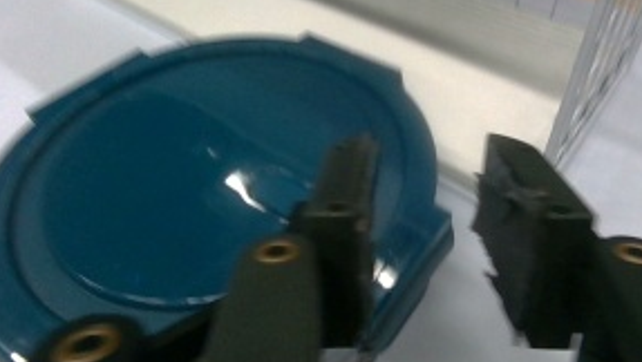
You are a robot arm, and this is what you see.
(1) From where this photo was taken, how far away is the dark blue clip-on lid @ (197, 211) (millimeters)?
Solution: 163
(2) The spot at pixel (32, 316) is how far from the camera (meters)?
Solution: 0.123
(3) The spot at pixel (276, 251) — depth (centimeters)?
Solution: 7.2
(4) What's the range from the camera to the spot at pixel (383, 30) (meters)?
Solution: 0.308
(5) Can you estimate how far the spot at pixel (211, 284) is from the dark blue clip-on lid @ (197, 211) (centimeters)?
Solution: 4.2
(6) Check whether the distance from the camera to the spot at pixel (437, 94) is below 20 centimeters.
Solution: Nope
